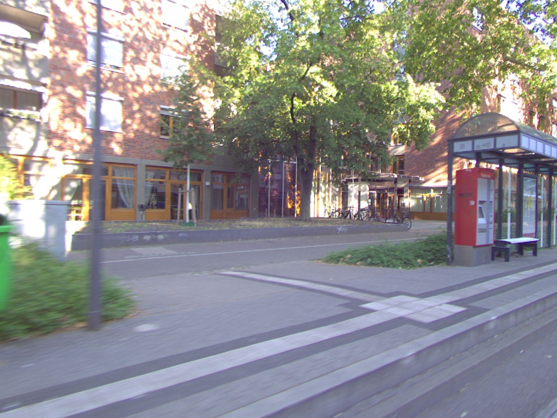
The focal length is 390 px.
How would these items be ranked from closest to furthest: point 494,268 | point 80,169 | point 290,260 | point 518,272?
point 518,272
point 494,268
point 290,260
point 80,169

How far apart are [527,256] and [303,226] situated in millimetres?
8446

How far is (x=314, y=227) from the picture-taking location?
1636 cm

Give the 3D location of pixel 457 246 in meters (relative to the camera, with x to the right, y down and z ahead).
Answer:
(3.76, 0.77, 8.05)

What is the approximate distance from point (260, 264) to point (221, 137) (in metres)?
12.2

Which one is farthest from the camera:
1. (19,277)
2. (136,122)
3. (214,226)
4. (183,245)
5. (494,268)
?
(136,122)

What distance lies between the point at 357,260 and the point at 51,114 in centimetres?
1684

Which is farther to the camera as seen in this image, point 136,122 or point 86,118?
point 136,122

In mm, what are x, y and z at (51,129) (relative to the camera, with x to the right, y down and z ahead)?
(-10642, -3556, 18556)

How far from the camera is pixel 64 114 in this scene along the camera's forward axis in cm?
1888

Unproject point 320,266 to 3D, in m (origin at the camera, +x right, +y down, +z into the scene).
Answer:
(0.86, 1.12, 7.87)

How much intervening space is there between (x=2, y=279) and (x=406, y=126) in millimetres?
20255

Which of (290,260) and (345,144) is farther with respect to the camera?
(345,144)

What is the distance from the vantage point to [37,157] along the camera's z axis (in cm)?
1839

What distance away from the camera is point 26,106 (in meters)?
19.6

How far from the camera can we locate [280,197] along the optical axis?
30705 millimetres

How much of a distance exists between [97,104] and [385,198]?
35.2m

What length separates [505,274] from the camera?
665 cm

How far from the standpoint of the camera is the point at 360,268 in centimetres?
757

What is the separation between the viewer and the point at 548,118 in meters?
46.5

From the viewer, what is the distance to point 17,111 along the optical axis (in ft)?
58.8

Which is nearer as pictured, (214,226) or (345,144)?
(214,226)

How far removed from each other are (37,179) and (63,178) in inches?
41.7
